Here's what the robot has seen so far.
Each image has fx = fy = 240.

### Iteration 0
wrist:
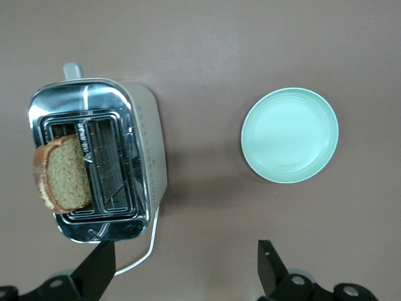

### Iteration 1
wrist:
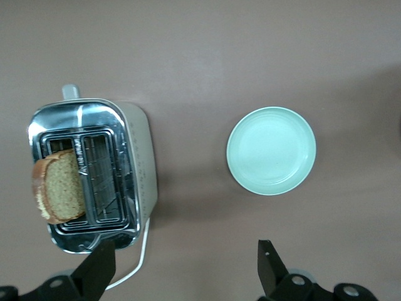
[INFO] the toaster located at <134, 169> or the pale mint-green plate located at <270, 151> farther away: the pale mint-green plate
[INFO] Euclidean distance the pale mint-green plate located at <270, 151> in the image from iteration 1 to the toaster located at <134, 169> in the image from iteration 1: 31 centimetres
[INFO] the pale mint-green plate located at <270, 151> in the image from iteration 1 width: 20 centimetres
